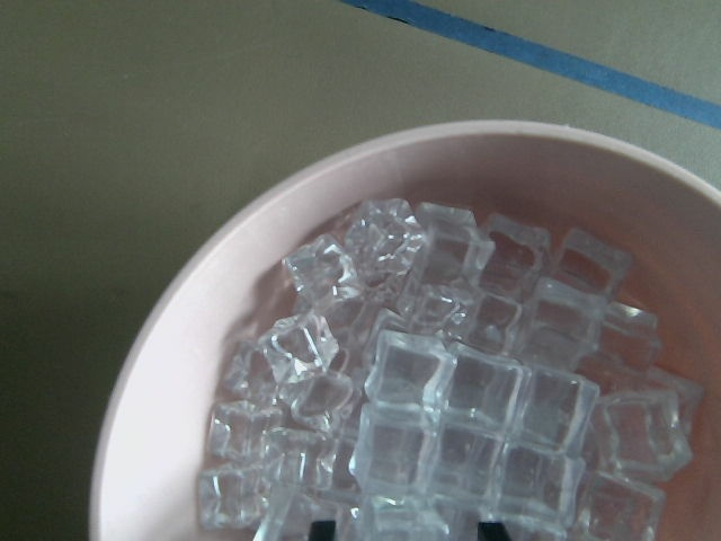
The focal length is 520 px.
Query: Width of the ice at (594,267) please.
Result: roughly 23 mm
